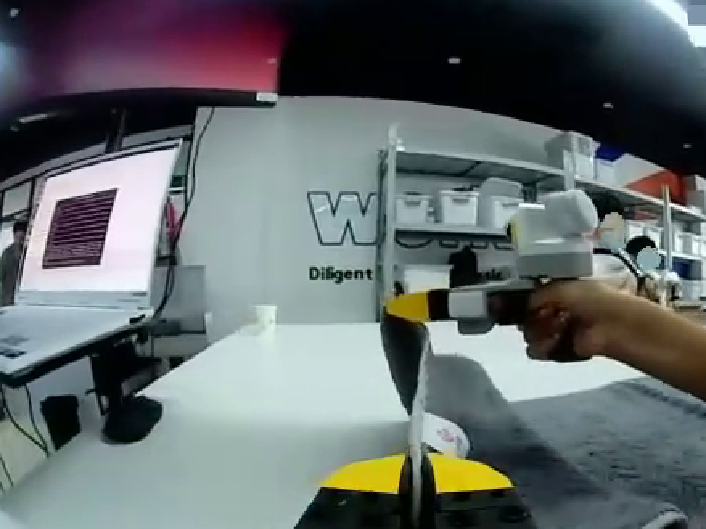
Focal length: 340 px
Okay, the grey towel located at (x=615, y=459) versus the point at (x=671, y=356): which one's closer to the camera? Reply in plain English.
Between the grey towel located at (x=615, y=459) and the point at (x=671, y=356), the one closer to the camera is the point at (x=671, y=356).
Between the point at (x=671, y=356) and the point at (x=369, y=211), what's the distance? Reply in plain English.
Taking depth into account, the point at (x=671, y=356) and the point at (x=369, y=211) are 9.3 feet apart.
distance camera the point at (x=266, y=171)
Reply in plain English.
The depth at the point at (x=266, y=171) is 9.1 feet.
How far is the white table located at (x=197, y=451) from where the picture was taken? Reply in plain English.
The white table located at (x=197, y=451) appears at a camera distance of 0.9 feet.
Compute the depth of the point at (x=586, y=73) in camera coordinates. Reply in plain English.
Seen from the camera, the point at (x=586, y=73) lies at a depth of 6.9 feet.
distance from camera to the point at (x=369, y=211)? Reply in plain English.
Judging by eye, the point at (x=369, y=211) is 9.7 feet from the camera.
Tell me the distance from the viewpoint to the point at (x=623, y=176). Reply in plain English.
Relative to the camera, the point at (x=623, y=176) sits at a depth of 10.4 feet.
